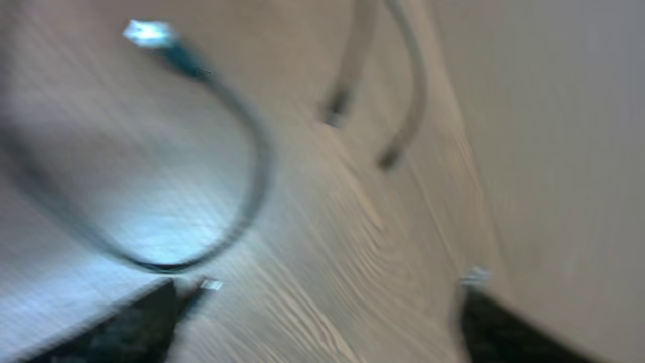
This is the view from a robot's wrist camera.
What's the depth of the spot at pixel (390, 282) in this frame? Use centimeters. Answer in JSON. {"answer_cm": 39.1}
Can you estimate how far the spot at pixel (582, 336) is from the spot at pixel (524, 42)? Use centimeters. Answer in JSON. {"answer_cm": 69.9}
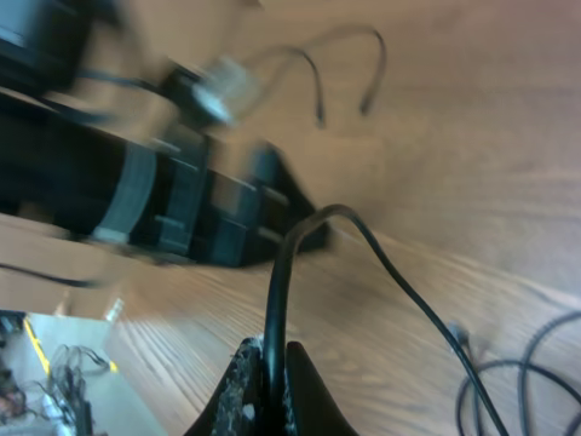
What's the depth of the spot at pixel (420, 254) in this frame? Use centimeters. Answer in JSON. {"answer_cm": 46.6}
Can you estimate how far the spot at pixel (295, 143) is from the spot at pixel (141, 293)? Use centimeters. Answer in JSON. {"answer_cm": 44.9}
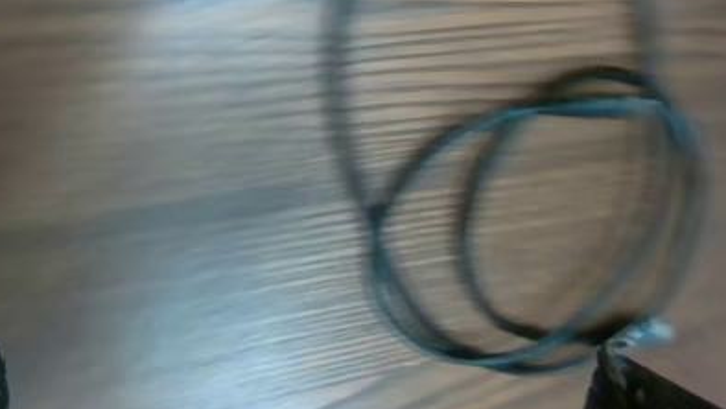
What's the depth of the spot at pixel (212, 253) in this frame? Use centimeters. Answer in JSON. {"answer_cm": 21.0}
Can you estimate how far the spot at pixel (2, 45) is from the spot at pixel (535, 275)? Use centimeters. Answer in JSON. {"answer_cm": 22.2}
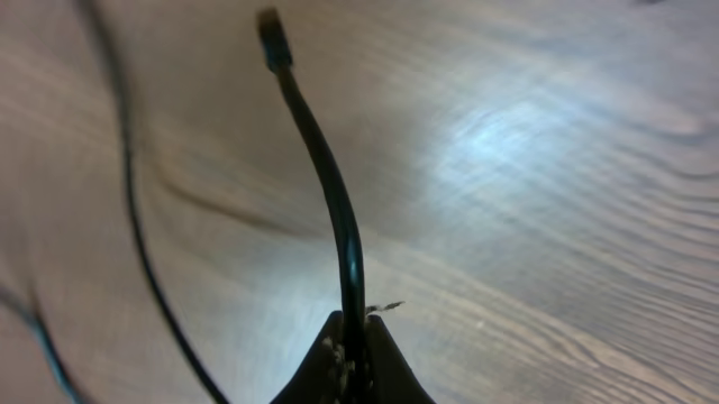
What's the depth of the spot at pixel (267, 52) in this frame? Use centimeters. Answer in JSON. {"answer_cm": 17.4}
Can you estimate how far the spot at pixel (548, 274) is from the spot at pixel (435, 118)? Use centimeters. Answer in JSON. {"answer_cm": 10.6}
